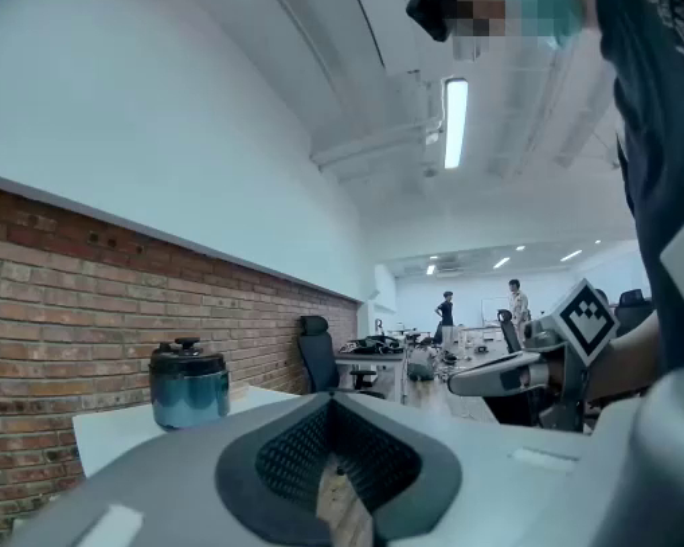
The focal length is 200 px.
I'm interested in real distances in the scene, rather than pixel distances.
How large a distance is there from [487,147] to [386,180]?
5.061 feet

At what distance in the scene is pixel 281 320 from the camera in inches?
56.42

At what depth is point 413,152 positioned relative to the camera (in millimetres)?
2319

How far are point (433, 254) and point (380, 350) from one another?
77.23 inches

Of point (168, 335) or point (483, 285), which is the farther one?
point (483, 285)

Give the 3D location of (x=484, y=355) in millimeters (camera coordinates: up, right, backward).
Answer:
(-1947, 3572, -4254)

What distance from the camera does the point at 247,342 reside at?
3.573 ft

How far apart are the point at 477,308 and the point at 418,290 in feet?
6.579

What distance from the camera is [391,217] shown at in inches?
134.84

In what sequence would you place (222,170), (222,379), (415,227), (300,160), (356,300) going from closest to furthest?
(222,379), (222,170), (300,160), (356,300), (415,227)

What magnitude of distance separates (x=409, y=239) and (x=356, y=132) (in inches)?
71.87

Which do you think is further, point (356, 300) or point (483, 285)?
point (483, 285)

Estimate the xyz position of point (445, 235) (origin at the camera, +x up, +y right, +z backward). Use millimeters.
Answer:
(617, 1644, -3069)

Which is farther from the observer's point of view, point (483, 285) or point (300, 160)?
point (483, 285)

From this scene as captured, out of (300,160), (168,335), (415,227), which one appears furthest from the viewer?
(415,227)

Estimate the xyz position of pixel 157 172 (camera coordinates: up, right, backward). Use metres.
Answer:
(0.415, -0.701, -0.576)

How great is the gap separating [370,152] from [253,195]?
1436mm

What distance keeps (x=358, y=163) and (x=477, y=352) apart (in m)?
5.275

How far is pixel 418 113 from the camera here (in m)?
1.837

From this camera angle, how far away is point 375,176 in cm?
293.5

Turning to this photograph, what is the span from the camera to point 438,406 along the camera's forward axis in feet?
6.503

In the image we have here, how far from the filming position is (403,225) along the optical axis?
3.342 meters

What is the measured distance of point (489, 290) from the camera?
5.796 meters
